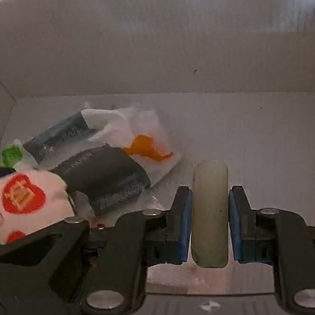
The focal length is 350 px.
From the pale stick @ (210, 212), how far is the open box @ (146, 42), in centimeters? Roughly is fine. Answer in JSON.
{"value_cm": 14}
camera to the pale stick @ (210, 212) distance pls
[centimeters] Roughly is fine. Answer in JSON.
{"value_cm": 13}
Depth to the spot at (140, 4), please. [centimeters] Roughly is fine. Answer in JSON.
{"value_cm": 20}
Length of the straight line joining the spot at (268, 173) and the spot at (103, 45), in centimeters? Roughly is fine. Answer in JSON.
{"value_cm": 14}
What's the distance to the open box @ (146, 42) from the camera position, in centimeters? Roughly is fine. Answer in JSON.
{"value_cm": 23}
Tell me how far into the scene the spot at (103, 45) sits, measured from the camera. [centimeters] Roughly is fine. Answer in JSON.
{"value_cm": 24}
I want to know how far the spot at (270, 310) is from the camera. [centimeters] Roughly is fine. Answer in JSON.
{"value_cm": 5}
